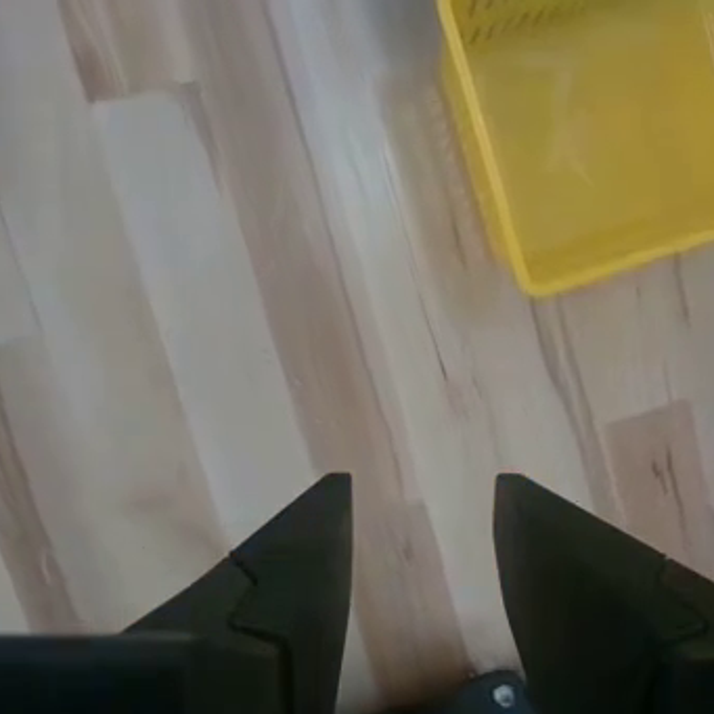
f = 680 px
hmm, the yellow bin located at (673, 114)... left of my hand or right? That's right.
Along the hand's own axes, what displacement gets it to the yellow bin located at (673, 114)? You'd move 12.8 cm to the right, 6.2 cm up and 22.8 cm forward.
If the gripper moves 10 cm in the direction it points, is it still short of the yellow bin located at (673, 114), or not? Yes
